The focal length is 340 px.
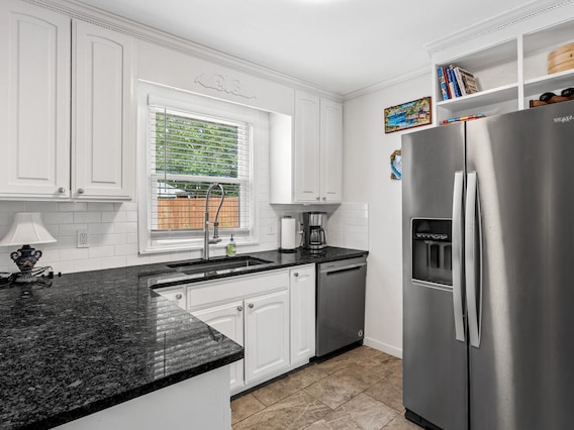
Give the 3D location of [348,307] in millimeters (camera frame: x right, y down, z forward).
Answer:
(558, 844, 3128)

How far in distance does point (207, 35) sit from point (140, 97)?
0.66 meters

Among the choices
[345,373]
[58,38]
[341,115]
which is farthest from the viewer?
[341,115]

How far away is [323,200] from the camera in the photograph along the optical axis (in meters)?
3.35

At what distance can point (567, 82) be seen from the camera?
1.98 meters

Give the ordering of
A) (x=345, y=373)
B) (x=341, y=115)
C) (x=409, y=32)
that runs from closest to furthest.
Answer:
(x=409, y=32) → (x=345, y=373) → (x=341, y=115)

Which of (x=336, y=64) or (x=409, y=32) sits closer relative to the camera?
(x=409, y=32)

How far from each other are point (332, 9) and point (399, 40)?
646mm

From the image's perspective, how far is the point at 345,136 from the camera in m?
3.57

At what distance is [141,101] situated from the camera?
2521 millimetres

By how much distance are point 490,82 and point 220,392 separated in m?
2.64

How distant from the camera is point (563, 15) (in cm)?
189

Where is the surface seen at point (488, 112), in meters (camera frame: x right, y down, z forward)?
(1.44, -0.73, 2.44)

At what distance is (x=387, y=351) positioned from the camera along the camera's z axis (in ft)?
10.3

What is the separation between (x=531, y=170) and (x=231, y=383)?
2.15 m

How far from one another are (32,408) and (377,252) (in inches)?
113

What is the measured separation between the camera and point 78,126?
1950mm

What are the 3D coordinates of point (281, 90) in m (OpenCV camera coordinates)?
(-0.05, -1.10, 3.02)

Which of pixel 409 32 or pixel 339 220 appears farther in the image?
pixel 339 220

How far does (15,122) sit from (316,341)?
8.21ft

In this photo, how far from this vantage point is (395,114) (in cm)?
310

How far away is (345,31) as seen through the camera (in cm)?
229

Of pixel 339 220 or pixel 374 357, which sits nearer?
pixel 374 357
